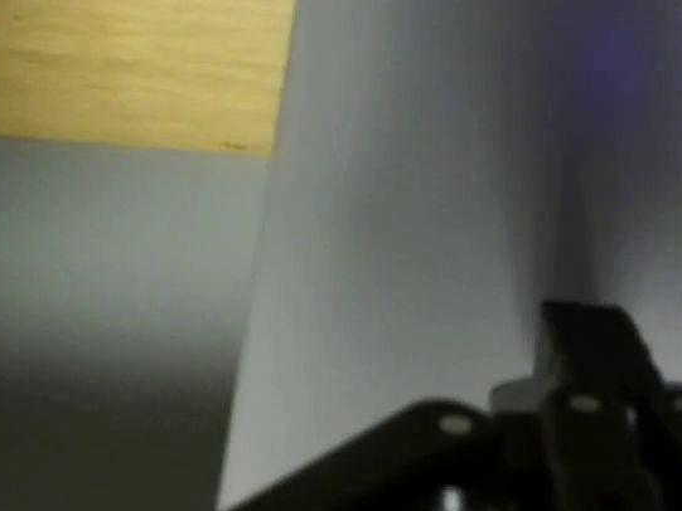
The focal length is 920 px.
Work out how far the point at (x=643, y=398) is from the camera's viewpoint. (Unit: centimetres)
13.3 cm

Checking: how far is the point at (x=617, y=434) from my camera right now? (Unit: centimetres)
11.3 cm

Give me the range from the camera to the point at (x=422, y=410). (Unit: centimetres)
12.6 cm

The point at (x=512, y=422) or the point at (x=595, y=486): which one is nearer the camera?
The point at (x=595, y=486)

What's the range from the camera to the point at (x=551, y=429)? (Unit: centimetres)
11.9 cm

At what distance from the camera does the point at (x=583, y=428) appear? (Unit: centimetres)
11.6 cm

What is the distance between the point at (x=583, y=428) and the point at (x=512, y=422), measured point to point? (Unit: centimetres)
1.2 cm

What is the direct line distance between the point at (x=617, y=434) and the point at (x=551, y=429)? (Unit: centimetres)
0.9 cm

